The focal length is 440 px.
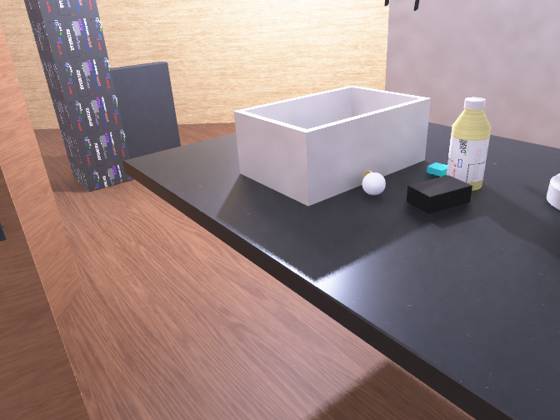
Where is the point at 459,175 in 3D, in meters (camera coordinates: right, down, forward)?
(0.293, -0.056, 0.710)

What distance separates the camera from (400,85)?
53.69 inches

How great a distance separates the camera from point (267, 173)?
0.76 meters

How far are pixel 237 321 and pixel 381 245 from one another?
2.918 ft

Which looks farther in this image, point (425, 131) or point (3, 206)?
point (425, 131)

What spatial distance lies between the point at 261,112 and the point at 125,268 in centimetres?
110.5

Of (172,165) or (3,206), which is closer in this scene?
(3,206)

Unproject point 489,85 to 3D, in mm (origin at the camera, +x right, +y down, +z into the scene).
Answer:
(550, -327, 1143)

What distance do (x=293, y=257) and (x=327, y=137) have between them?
21.3 centimetres

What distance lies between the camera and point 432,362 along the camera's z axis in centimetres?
39.3

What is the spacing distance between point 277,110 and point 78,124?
5.763ft

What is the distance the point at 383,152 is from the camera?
0.77m

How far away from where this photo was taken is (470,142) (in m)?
0.68

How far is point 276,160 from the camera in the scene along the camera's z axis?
73.0 centimetres

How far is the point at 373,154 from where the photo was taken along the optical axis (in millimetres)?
754

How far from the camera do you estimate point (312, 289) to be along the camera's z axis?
51.0 centimetres

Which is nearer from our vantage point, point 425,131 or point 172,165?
point 425,131
